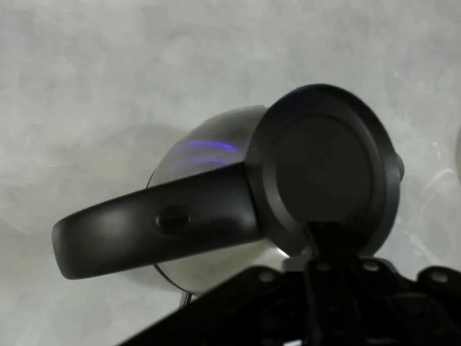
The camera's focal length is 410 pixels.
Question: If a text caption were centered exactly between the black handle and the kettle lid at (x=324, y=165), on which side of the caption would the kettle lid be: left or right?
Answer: Right.

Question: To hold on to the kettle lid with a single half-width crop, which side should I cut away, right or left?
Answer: Left.

